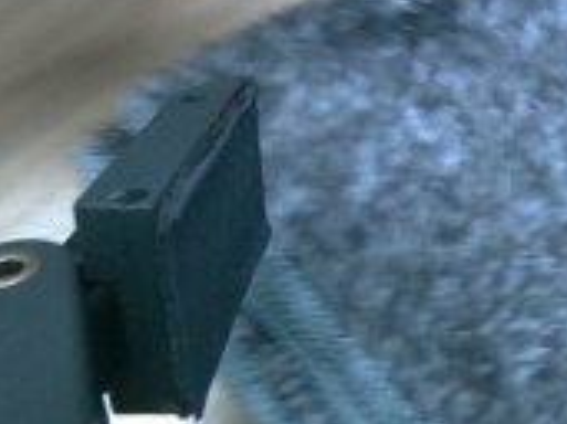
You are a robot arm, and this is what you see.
Prompt: If you measured straight from the cloth at (525,240) to the spot at pixel (462,104) with a ruler, what would you get? (in centimetres) Return JSON.
Response: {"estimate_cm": 3.4}

Prompt: If you measured straight from the spot at pixel (363,296) to the spot at pixel (359,114) with a ruler, what would you get? (in centimetres) Return JSON.
Response: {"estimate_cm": 3.6}

Prompt: If you measured straight from the spot at pixel (223,263) to the spot at pixel (64,114) with a ruler, what would you get? (in centimetres) Return JSON.
Response: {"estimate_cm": 7.3}

